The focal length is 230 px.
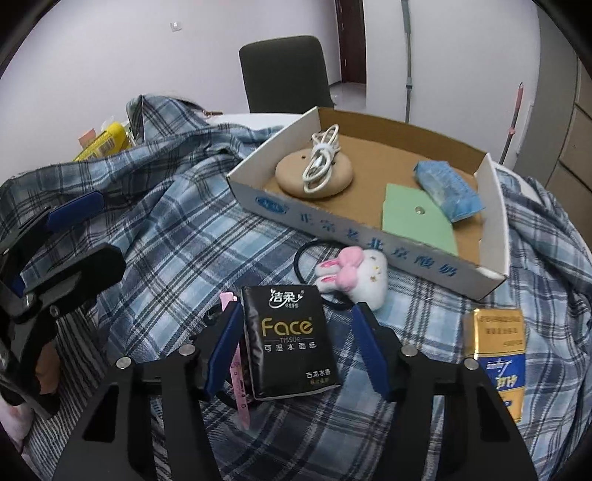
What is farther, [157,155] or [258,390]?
[157,155]

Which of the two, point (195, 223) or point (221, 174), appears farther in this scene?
point (221, 174)

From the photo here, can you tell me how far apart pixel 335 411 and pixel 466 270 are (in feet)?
0.405

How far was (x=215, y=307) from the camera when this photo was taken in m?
0.158

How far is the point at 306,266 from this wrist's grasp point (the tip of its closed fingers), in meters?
0.050

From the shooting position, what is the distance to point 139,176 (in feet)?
0.806

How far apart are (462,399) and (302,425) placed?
96 millimetres

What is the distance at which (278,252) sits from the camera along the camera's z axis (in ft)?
0.611

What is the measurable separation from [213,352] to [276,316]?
0.162ft

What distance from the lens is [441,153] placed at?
0.741 ft

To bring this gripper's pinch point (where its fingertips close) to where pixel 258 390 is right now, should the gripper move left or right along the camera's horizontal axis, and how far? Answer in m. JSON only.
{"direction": "left", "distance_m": 0.019}

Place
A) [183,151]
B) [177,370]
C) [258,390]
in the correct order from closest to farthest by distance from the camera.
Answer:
[177,370] < [258,390] < [183,151]

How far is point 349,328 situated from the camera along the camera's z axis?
0.142m

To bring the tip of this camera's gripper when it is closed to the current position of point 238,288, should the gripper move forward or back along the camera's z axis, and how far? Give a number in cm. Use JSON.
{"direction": "forward", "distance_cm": 3.9}

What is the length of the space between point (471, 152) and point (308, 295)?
0.855ft

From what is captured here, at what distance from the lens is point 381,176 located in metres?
0.229

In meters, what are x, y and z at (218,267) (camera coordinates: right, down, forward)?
(-0.065, 0.017, 0.184)

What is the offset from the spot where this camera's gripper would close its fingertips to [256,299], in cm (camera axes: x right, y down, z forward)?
(-2.2, -0.7, -0.6)

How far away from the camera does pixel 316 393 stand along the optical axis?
0.111m

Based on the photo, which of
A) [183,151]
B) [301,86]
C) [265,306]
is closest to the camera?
[265,306]

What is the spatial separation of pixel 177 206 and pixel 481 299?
0.295 metres

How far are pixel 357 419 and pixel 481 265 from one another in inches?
6.15

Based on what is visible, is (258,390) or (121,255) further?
(258,390)

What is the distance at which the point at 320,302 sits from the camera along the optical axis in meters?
0.135

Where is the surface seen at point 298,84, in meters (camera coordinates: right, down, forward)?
(0.018, -0.716, 0.817)

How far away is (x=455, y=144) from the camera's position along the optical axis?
20.5 centimetres

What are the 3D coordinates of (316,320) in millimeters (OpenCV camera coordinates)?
(12, 42, 125)
